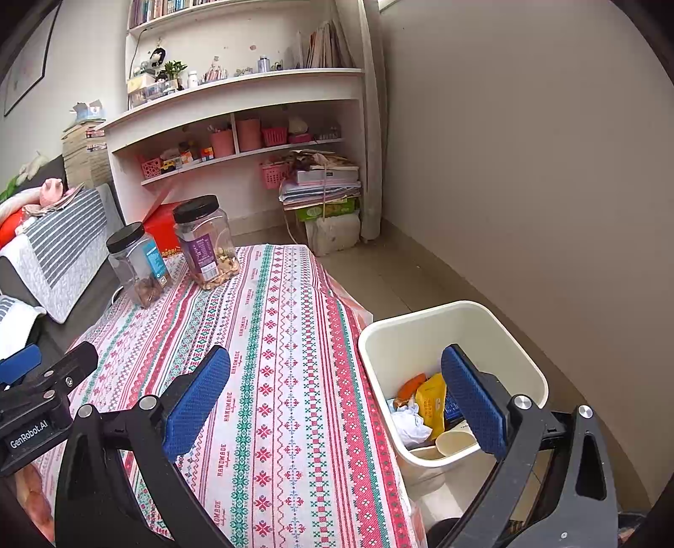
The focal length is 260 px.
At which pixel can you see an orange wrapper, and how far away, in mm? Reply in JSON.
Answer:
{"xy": [411, 385], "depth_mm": 456}

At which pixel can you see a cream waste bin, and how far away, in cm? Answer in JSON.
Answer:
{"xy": [498, 330], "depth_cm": 34.1}

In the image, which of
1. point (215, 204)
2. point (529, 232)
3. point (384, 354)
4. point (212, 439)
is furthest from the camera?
point (529, 232)

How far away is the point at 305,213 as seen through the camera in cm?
101.0

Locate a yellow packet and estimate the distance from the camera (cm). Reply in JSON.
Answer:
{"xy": [431, 401], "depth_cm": 40.9}

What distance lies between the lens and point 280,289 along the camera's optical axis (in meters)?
0.448

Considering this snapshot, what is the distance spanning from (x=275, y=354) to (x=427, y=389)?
0.950 feet

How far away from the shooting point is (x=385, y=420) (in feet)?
0.802

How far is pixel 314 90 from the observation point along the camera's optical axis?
757 mm

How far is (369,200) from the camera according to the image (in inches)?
39.94

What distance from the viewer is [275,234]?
4.278 ft

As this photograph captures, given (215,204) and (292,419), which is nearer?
(292,419)

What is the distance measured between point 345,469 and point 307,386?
0.116 metres

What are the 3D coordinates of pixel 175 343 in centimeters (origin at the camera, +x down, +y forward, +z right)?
(11.4, 35.7, -26.5)

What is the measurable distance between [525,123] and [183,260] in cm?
87.2

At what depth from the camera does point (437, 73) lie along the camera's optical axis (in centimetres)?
57.8

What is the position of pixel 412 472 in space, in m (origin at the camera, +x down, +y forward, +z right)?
(0.227, 0.225, 0.086)

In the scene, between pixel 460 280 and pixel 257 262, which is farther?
pixel 460 280

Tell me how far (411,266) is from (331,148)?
68.1cm

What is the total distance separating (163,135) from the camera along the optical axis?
36.13 inches

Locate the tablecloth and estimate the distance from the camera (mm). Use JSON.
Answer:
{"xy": [286, 338], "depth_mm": 362}
